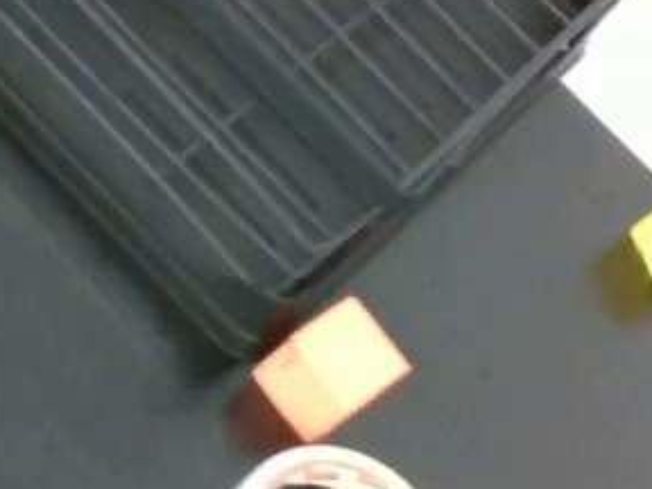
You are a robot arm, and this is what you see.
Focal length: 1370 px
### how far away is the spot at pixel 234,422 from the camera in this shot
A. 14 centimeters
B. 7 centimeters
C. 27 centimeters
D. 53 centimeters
D. 53 centimeters

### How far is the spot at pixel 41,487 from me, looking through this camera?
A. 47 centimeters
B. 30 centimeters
A. 47 centimeters

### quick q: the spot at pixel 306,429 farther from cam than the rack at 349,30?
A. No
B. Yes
A. No

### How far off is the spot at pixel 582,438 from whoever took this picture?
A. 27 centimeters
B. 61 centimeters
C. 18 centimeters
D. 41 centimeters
B. 61 centimeters

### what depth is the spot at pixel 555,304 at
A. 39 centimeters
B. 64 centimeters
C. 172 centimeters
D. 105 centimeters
B. 64 centimeters

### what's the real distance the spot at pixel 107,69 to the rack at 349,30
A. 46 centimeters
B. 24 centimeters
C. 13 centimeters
C. 13 centimeters

